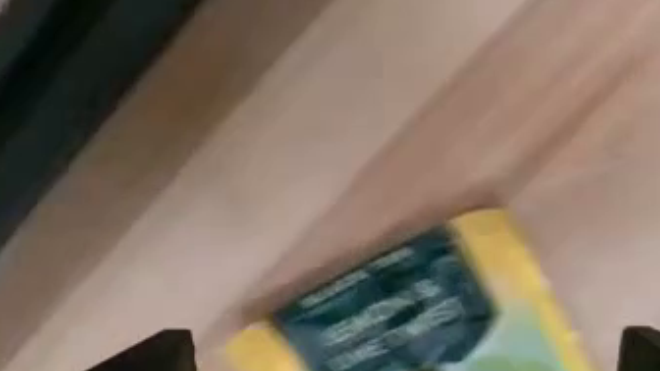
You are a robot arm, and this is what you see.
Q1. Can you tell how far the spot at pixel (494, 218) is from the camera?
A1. 0.124 m

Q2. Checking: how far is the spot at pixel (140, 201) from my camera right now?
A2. 0.126 m

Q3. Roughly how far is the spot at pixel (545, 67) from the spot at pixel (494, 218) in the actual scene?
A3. 0.030 m

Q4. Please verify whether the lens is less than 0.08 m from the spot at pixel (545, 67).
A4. Nope

